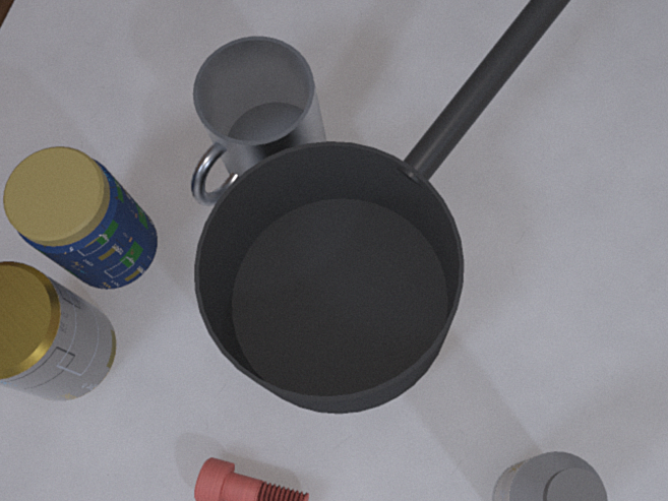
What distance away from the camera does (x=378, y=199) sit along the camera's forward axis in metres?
0.609

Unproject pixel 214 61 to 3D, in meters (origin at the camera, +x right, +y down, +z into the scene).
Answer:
(-0.082, -0.130, 0.568)

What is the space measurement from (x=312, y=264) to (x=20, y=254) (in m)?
0.224

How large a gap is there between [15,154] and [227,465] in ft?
1.000

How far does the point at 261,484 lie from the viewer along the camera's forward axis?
21.59 inches

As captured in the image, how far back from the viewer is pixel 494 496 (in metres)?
0.538

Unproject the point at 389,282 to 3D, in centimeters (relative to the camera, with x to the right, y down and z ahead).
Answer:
(4.1, 2.3, 60.0)

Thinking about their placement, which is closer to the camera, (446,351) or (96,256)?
(96,256)

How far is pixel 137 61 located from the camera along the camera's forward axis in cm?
67.8

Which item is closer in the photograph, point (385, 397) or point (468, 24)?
point (385, 397)

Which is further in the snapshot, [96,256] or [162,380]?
[162,380]

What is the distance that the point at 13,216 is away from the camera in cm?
51.7

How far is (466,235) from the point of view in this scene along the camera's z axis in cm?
61.0

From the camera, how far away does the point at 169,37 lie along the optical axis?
0.682m

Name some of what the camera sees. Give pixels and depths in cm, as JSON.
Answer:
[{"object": "jar", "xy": [79, 217], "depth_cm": 51.3}, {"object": "can", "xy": [26, 332], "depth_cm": 50.0}, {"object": "pot", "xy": [348, 254], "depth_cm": 60.9}, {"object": "mug", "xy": [252, 108], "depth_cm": 65.2}]

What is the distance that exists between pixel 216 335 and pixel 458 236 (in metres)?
0.163

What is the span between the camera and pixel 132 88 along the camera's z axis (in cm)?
67.0

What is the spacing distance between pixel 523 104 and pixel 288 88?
0.185 metres
